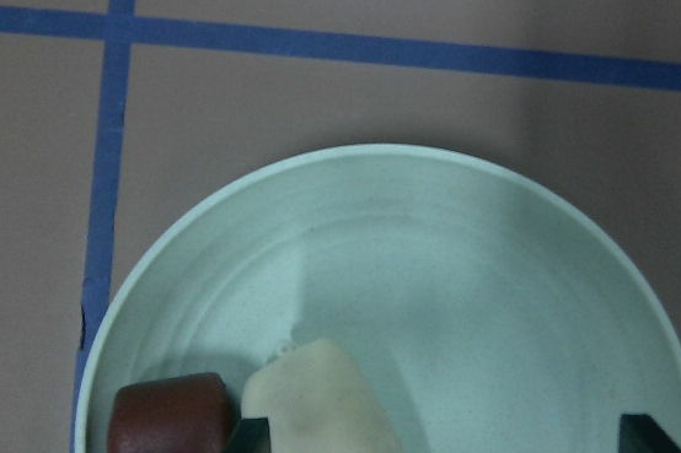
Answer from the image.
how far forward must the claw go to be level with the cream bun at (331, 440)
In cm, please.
4.0 cm
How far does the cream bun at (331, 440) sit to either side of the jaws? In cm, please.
3.6 cm left
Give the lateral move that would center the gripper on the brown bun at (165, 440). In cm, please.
8.3 cm left
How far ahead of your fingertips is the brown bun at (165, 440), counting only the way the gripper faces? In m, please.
0.012 m
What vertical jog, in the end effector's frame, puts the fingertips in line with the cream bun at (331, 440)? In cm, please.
2.3 cm down
